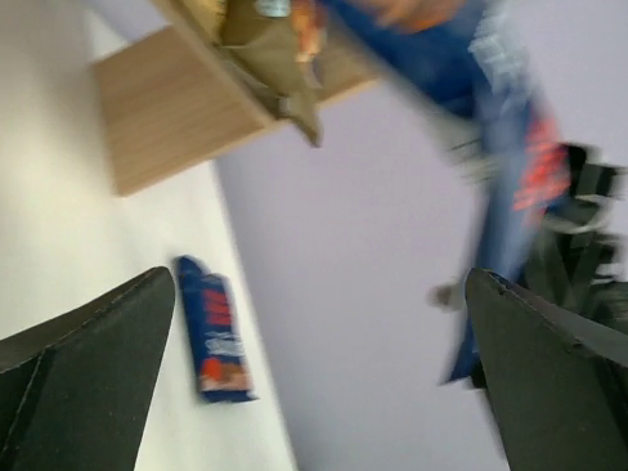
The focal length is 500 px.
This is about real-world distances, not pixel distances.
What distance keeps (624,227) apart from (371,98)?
512 millimetres

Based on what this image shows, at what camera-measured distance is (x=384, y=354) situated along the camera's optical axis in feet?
2.885

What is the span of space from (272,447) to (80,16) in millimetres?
668

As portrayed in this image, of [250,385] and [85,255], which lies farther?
[250,385]

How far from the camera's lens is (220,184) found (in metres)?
1.047

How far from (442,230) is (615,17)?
0.506 metres

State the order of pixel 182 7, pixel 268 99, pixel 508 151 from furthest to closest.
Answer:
1. pixel 268 99
2. pixel 182 7
3. pixel 508 151

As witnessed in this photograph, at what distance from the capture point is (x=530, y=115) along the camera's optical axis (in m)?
0.197

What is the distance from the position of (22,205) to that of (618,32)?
97.6 cm

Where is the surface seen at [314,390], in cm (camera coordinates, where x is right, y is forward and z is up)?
(0.2, 90.2, -27.6)

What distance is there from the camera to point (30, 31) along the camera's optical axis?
559 mm

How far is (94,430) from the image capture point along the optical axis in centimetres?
10.3

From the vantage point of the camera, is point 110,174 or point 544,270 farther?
point 110,174

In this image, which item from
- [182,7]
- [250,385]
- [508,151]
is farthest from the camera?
[250,385]

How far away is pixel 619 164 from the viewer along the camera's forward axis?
830mm

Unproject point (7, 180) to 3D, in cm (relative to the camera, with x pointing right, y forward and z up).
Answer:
(-27.0, 44.6, 4.8)

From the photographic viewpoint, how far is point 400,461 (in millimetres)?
836

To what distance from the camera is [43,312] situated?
1.411 feet

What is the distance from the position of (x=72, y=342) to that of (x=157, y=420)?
0.470 meters

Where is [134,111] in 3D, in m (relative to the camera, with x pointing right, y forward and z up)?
(-0.224, 0.628, 0.156)

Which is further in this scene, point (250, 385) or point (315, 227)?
point (315, 227)

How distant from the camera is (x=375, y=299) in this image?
904mm

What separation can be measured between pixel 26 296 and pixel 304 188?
0.629 metres
